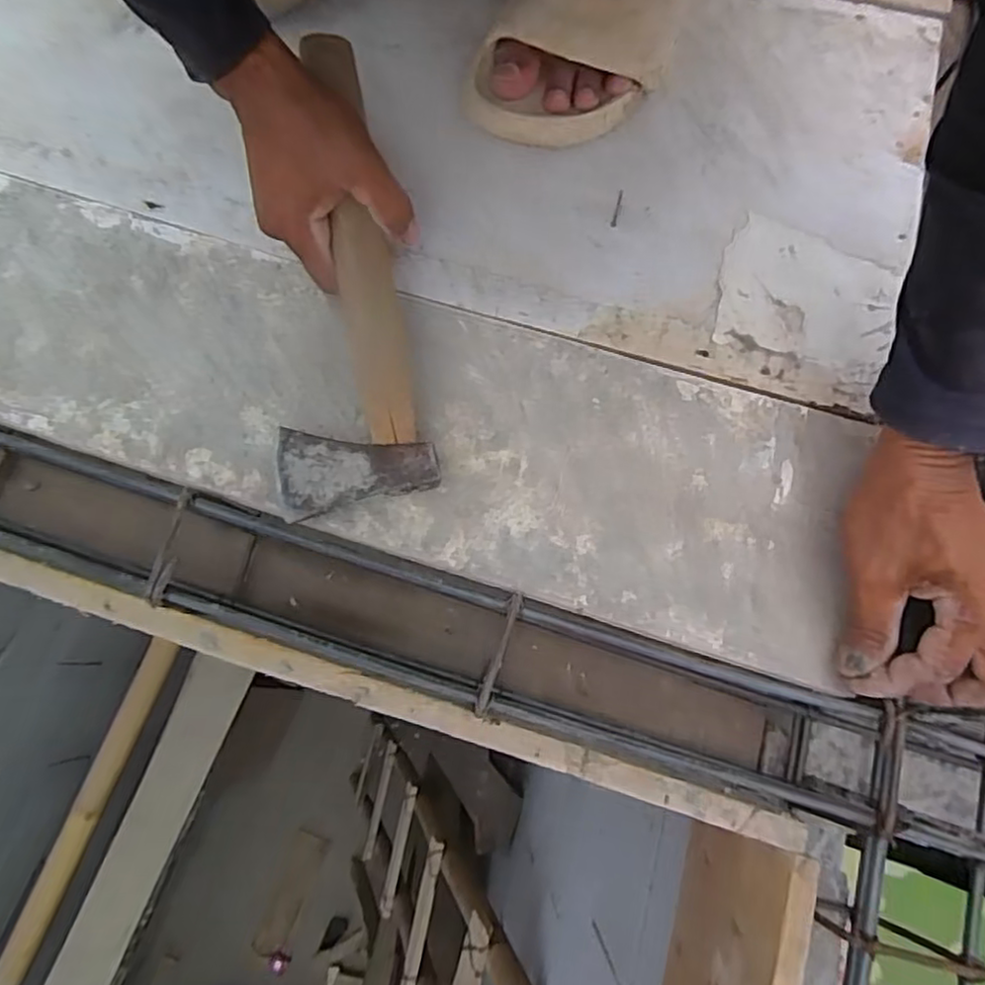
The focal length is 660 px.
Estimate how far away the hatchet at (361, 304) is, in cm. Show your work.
Opposite edges: (303, 36), (398, 494)
True size: about 29.8 cm
Size in pixels = sqrt((398 - 303)^2 + (494 - 36)^2) = 468 px
Depth = focal length * true size / size in pixels = 660 * 29.8 / 468 = 42.0 cm
